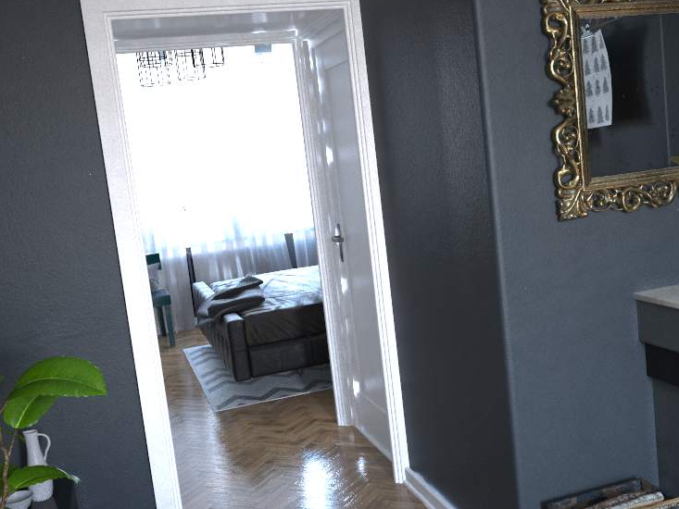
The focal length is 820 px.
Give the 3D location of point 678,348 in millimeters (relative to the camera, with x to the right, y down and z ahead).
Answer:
(1099, 305, 2609)

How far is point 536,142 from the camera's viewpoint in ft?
8.63

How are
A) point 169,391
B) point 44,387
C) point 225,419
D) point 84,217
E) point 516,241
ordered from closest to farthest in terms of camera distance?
point 44,387 < point 516,241 < point 84,217 < point 225,419 < point 169,391

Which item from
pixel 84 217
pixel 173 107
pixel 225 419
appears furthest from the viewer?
pixel 173 107

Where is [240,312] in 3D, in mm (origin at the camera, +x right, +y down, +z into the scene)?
(-672, 394, 5637)

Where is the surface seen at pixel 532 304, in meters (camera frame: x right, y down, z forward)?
(0.64, 0.17, 2.68)

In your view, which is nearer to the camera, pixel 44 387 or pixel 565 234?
pixel 44 387

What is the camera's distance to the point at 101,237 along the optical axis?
3381 mm

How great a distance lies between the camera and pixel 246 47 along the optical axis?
794 centimetres

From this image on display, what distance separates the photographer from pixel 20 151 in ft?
10.7

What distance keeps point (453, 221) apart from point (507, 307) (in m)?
0.42

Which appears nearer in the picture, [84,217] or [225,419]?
[84,217]

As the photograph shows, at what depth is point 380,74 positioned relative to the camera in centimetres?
343

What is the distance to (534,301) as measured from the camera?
8.80 ft

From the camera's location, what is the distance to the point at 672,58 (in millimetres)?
2724

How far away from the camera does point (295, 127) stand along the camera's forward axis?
26.7 feet

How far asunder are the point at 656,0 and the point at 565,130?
1.79ft

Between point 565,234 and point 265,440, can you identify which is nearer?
point 565,234

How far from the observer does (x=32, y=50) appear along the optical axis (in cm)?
325

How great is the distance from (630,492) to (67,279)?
2.27m

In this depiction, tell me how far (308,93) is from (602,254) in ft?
7.31

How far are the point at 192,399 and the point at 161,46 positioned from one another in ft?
8.14

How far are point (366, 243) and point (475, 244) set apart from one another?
133 cm
